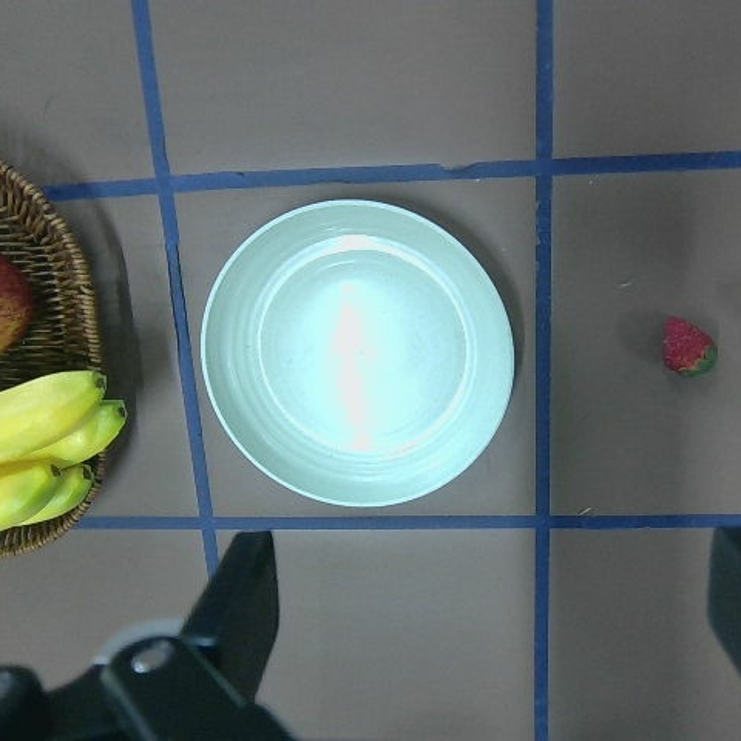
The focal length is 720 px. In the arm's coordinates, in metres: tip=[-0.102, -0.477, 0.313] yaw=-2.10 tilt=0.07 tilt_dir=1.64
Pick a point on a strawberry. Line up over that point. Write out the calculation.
Strawberry: pixel (690, 348)
Going straight down, the gripper lands at: (495, 316)
Offset right in the picture ≈ 0.116 m
Offset up in the picture ≈ -0.019 m
Picture right, in the arm's axes = (cos(yaw), sin(yaw)) = (cos(-2.10), sin(-2.10)) = (-0.505, -0.863)
Picture up, in the arm's axes = (-sin(yaw), cos(yaw)) = (0.863, -0.505)
Move = offset right × picture right + offset up × picture up = 0.116 × (-0.505, -0.863) + (-0.019) × (0.863, -0.505) = (-0.075, -0.091) m
Target = tip + move = (-0.102, -0.477) + (-0.075, -0.091) = (-0.177, -0.568) m
Length of the move = √((-0.075)² + (-0.091)²) = 0.118 m
Lined up before moving (within 0.02 m)? 0.118 ≥ 0.02, so no
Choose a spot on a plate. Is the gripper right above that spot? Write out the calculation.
Plate: pixel (357, 338)
Going straight down, the gripper lands at: (495, 316)
Offset right in the picture ≈ -0.089 m
Offset up in the picture ≈ -0.016 m
Picture right, in the arm's axes = (cos(yaw), sin(yaw)) = (cos(-2.10), sin(-2.10)) = (-0.505, -0.863)
Picture up, in the arm's axes = (-sin(yaw), cos(yaw)) = (0.863, -0.505)
Move = offset right × picture right + offset up × picture up = -0.089 × (-0.505, -0.863) + (-0.016) × (0.863, -0.505) = (0.031, 0.085) m
Target = tip + move = (-0.102, -0.477) + (0.031, 0.085) = (-0.071, -0.392) m
Length of the move = √(0.031² + 0.085²) = 0.090 m
Lined up (within 0.02 m)? 0.090 ≥ 0.02, so no
